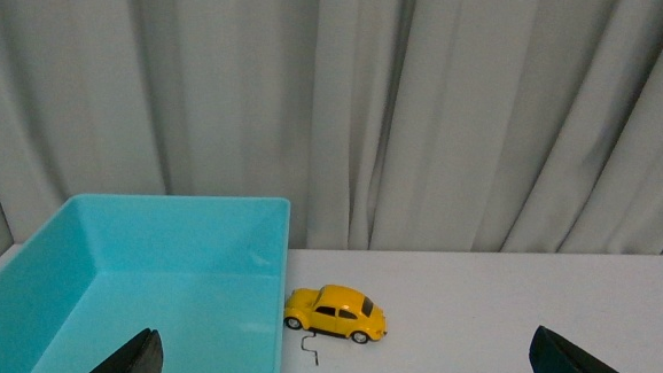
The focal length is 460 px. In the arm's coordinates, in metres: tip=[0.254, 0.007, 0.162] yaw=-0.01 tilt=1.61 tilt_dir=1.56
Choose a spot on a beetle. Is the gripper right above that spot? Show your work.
Beetle: at (336, 312)
Where the gripper would land: below the image
Gap right in the image ≈ 0.038 m
Gap up in the image ≈ 0.290 m
Image right, in the arm's axes = (cos(yaw), sin(yaw)) = (cos(-0.01), sin(-0.01)) = (1.000, -0.010)
Image up, in the arm's axes = (-sin(yaw), cos(yaw)) = (0.010, 1.000)
Move = gap right × image right + gap up × image up = 0.038 × (1.000, -0.010) + 0.290 × (0.010, 1.000) = (0.041, 0.290) m
Target = tip + move = (0.254, 0.007) + (0.041, 0.290) = (0.295, 0.297) m
Length of the move = √(0.041² + 0.290²) = 0.293 m
Lined up (within 0.02 m)? 0.293 ≥ 0.02, so no
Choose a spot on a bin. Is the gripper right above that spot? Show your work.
Bin: at (172, 201)
Where the gripper would land: below the image
Gap right in the image ≈ -0.142 m
Gap up in the image ≈ 0.388 m
Image right, in the arm's axes = (cos(yaw), sin(yaw)) = (cos(-0.01), sin(-0.01)) = (1.000, -0.010)
Image up, in the arm's axes = (-sin(yaw), cos(yaw)) = (0.010, 1.000)
Move = gap right × image right + gap up × image up = -0.142 × (1.000, -0.010) + 0.388 × (0.010, 1.000) = (-0.138, 0.389) m
Target = tip + move = (0.254, 0.007) + (-0.138, 0.389) = (0.116, 0.396) m
Length of the move = √((-0.138)² + 0.389²) = 0.413 m
Lined up (within 0.02 m)? 0.413 ≥ 0.02, so no
